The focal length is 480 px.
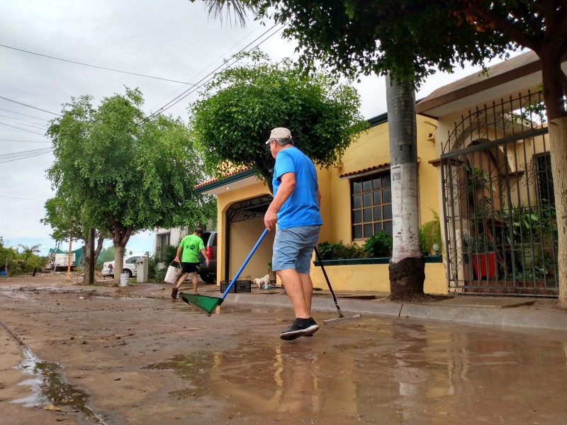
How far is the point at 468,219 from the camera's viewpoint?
25.3ft

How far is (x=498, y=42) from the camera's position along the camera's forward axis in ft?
19.8

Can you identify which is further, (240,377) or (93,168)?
(93,168)

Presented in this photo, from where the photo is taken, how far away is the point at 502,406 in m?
2.32

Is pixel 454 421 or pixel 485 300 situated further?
pixel 485 300

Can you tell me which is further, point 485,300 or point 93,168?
point 93,168

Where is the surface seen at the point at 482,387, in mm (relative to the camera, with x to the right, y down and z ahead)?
(1091, 958, 2656)

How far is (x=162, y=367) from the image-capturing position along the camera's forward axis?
322cm

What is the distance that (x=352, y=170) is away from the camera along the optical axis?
12.1 m

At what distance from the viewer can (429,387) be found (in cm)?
265

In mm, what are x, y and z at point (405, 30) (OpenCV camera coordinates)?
(1389, -2073, 5500)

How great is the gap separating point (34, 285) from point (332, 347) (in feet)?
66.4

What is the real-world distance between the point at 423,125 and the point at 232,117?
410 centimetres

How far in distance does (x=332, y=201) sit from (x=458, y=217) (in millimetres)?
4212

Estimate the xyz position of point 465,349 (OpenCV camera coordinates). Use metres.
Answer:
(1.45, 1.09, 3.86)

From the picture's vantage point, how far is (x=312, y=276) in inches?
473

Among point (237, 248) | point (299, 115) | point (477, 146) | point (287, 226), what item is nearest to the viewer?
point (287, 226)

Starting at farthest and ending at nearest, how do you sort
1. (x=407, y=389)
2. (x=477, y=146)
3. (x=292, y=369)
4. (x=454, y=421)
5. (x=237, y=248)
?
(x=237, y=248), (x=477, y=146), (x=292, y=369), (x=407, y=389), (x=454, y=421)

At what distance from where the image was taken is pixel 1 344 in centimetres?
421

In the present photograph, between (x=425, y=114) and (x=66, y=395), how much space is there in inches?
316

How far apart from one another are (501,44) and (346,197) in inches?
262

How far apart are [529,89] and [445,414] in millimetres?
6678

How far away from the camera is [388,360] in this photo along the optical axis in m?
3.43
